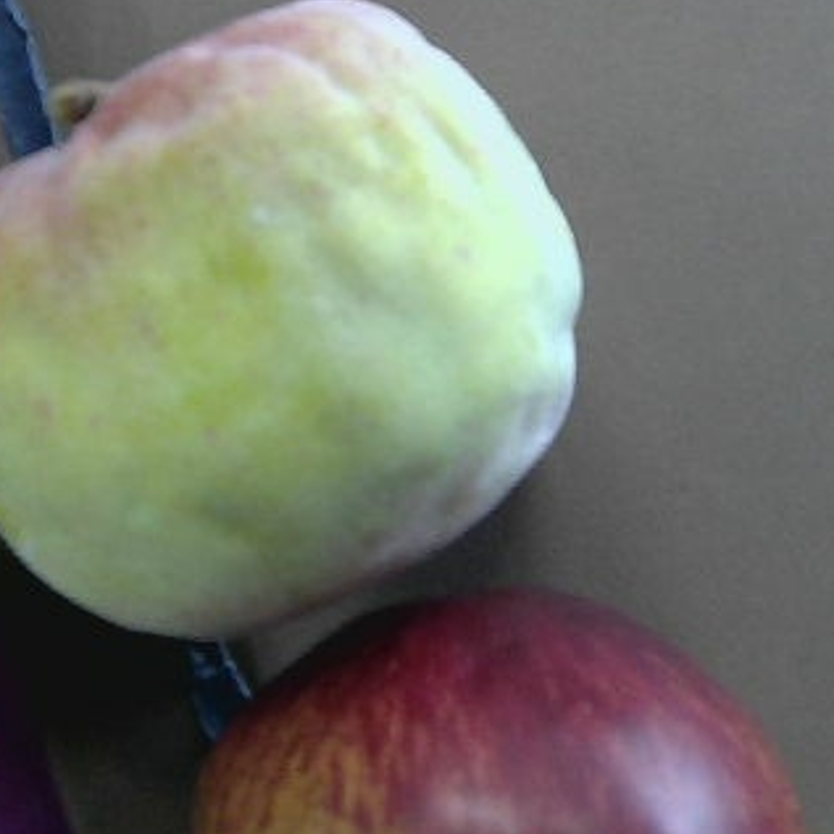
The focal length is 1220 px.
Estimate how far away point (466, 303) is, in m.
0.122
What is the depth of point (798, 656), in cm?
18.0
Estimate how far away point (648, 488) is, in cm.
18.4
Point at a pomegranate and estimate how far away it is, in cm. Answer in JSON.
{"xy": [503, 766], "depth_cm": 12.1}
